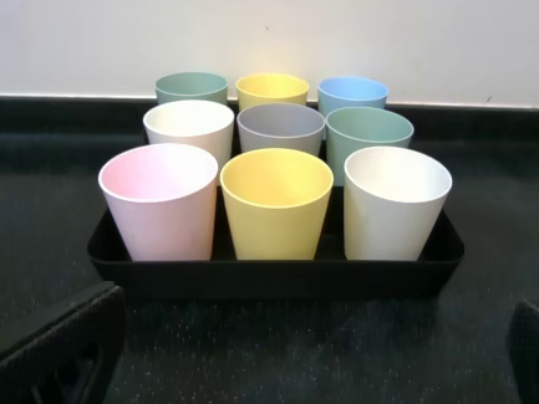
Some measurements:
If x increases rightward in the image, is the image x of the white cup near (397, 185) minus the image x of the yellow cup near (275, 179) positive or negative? positive
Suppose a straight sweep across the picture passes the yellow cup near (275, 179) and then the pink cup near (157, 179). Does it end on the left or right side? left
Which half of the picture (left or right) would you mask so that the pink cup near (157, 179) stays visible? right
